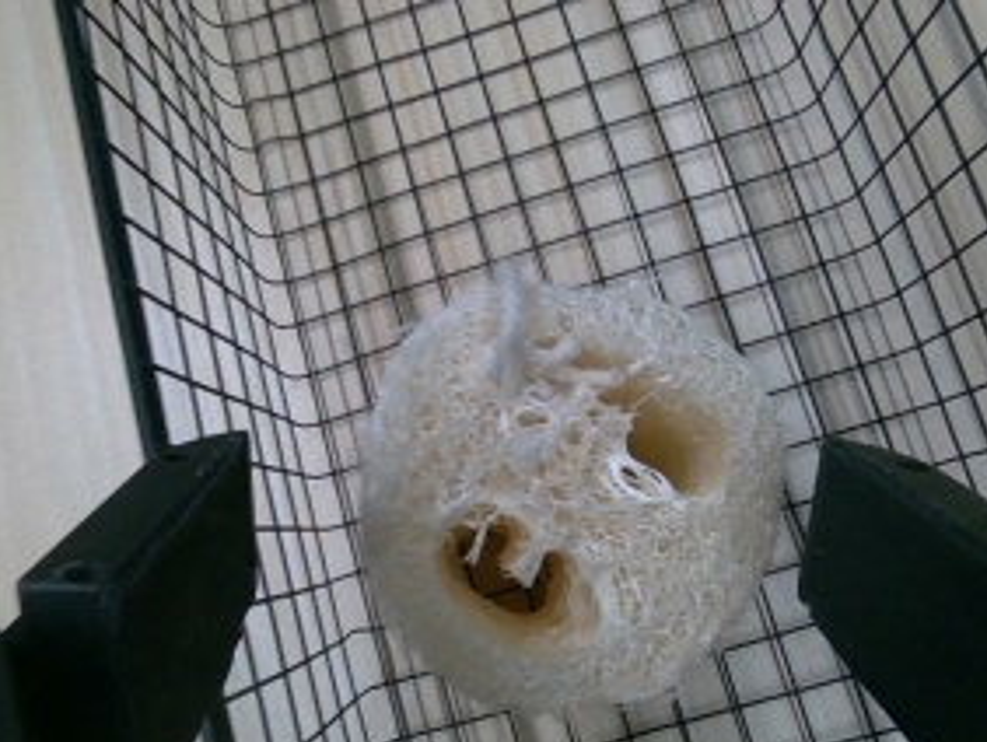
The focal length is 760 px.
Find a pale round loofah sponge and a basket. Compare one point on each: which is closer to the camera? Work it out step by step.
Pale round loofah sponge: pixel (572, 439), depth: about 10.4 cm
Basket: pixel (838, 166), depth: about 18.7 cm
Comparison: 10.4 < 18.7
Answer: pale round loofah sponge
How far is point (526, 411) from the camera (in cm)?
10.4
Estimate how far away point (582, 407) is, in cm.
10.3
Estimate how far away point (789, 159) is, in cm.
18.9
